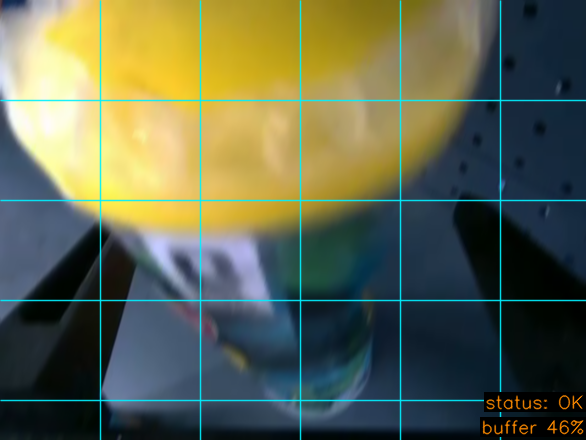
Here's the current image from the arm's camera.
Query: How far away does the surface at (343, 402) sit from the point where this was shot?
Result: around 8.0 inches
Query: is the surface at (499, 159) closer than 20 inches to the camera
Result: yep
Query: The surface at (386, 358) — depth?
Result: around 9.0 inches
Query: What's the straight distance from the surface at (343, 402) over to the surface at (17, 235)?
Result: around 10.8 inches
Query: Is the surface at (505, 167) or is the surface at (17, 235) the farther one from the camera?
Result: the surface at (17, 235)
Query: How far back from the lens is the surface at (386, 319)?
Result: around 9.5 inches
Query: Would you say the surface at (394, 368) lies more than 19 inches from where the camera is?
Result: nope
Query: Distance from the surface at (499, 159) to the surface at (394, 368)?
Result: around 5.3 inches
